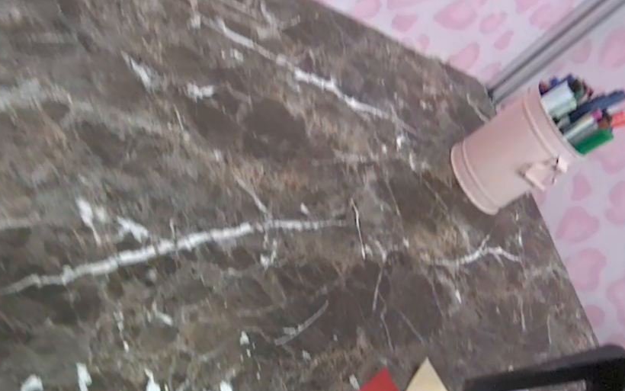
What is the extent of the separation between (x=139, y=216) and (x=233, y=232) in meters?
0.069

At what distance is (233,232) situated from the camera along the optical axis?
358mm

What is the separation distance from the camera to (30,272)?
0.255 m

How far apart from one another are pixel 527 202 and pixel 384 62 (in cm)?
27.9

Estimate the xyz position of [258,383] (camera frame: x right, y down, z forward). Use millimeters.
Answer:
(-35, 112, 307)

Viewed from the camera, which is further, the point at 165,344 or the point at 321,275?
the point at 321,275

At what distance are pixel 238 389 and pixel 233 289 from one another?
0.063 metres

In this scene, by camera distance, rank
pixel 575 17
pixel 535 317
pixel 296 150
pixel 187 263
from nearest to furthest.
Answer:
pixel 187 263
pixel 296 150
pixel 535 317
pixel 575 17

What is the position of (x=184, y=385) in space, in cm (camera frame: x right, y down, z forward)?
(-7.4, 10.2, 27.6)

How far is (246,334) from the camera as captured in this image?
1.051ft

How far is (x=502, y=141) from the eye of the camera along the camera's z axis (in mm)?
596

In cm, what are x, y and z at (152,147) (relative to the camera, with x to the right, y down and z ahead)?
(-11.0, -2.8, 35.0)

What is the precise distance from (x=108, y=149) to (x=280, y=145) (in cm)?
15.4

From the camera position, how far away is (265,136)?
17.15 inches

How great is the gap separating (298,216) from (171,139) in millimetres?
112

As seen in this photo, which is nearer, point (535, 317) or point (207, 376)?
point (207, 376)

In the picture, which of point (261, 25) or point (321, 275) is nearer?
point (321, 275)

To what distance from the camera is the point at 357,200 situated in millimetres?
476

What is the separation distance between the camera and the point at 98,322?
0.865ft

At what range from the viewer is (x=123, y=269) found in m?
0.289

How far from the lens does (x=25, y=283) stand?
250 millimetres

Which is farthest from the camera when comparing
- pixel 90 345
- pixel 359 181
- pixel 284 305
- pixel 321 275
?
pixel 359 181

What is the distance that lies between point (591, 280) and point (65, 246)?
76.0 centimetres
